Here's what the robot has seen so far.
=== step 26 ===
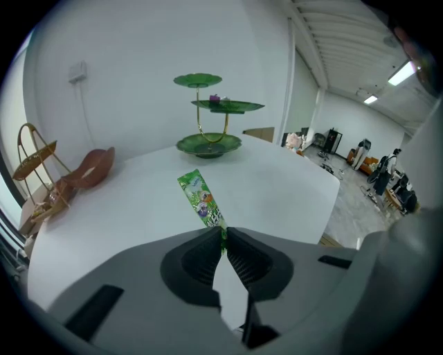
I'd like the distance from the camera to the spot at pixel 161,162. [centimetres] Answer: About 35.3 cm
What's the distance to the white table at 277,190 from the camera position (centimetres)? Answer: About 24.0 cm
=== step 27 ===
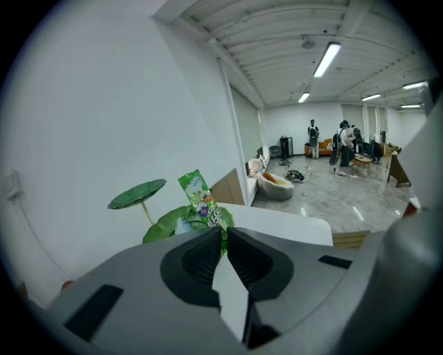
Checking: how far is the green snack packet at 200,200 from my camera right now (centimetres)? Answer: About 12.0 cm
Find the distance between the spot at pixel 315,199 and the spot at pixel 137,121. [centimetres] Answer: About 271.3 cm
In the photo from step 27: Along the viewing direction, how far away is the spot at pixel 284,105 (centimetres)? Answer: About 389.5 cm
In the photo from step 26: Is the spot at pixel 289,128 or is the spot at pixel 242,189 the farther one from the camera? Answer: The spot at pixel 289,128
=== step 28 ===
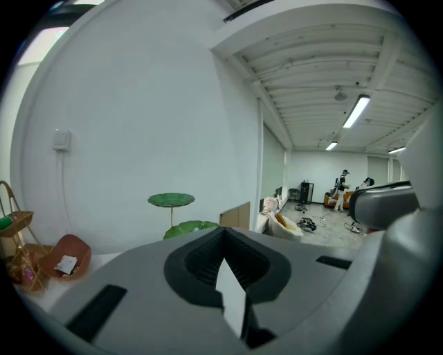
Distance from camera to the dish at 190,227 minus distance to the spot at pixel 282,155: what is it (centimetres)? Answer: About -345.7 cm
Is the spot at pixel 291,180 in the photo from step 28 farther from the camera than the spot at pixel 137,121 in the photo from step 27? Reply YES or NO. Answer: YES
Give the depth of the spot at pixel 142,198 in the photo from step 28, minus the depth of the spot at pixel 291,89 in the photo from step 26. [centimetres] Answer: -55.9 cm
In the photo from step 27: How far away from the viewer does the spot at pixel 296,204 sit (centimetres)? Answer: About 173.9 cm
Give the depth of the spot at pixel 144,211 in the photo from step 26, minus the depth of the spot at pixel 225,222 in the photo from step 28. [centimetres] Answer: -82.7 cm
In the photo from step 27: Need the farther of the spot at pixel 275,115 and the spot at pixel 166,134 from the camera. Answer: The spot at pixel 275,115
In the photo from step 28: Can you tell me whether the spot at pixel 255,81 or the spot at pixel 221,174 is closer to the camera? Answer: The spot at pixel 221,174
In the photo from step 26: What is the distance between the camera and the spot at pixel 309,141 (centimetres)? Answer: About 331.4 cm
